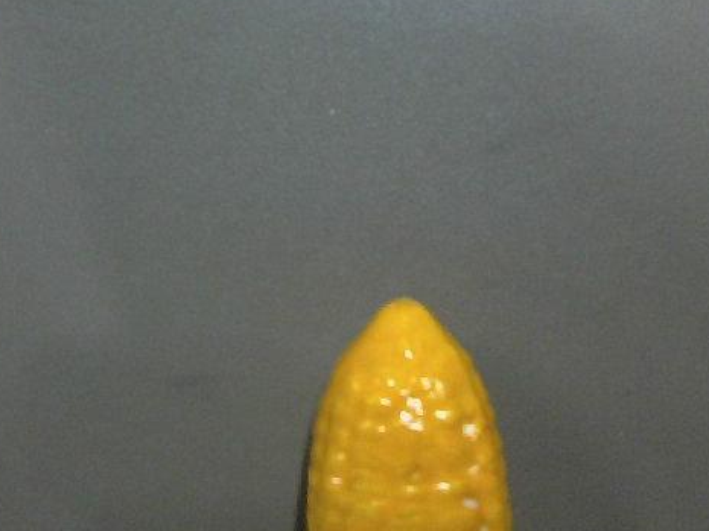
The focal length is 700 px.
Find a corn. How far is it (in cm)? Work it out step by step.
Position in the image: (408, 492)
Edge pixels: (312, 445), (501, 445)
Apparent span = 501 - 312 = 189 px
Actual span ~ 3.6 cm
Distance from the camera = focal length * actual span / apparent span = 700 * 3.6 / 189 = 13.3 cm
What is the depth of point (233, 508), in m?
0.161
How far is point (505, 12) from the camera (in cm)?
16.1
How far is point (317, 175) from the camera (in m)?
0.161
